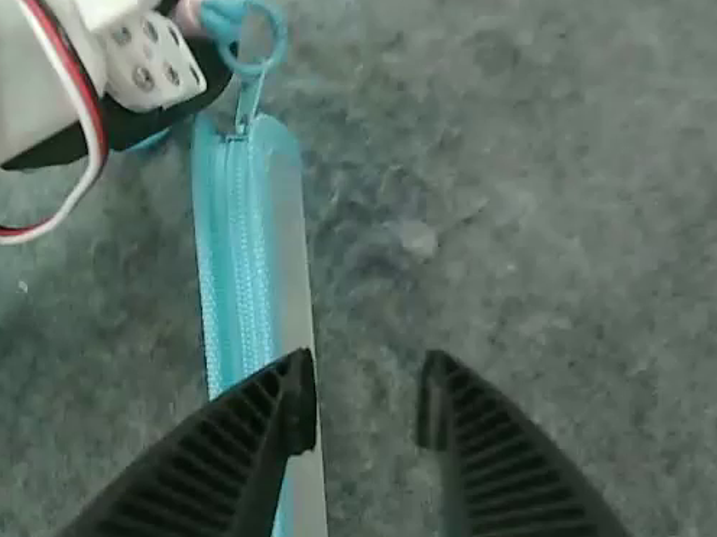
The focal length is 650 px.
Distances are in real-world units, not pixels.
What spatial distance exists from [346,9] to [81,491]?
23.7 centimetres

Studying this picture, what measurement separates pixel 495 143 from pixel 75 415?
21.7 cm

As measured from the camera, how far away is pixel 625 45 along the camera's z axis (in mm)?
319

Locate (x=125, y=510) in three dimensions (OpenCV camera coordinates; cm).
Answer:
(-3.1, 3.3, 8.9)

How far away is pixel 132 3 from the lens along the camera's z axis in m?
0.115

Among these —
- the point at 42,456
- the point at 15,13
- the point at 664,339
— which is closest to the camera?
the point at 15,13

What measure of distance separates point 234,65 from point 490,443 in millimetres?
137

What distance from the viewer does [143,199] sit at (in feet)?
0.911

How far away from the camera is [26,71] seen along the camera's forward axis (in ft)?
0.390

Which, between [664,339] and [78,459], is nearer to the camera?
[78,459]

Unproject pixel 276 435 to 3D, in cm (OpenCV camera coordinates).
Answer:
(-1.4, 2.9, 11.5)

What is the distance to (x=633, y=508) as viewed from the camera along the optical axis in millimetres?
302

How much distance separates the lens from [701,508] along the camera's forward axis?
12.06 inches

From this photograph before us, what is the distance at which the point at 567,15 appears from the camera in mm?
316

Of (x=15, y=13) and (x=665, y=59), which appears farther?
(x=665, y=59)

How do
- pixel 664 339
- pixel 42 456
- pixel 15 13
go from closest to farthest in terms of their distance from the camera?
pixel 15 13 → pixel 42 456 → pixel 664 339

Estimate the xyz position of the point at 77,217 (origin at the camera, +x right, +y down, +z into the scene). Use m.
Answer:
(-0.116, -0.021, 0.273)

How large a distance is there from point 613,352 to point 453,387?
211mm

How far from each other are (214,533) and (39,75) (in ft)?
0.285

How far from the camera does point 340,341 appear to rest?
0.285 meters

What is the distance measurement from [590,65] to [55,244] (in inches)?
10.08

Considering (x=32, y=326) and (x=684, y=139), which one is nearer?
(x=32, y=326)

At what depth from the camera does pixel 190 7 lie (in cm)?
18.5
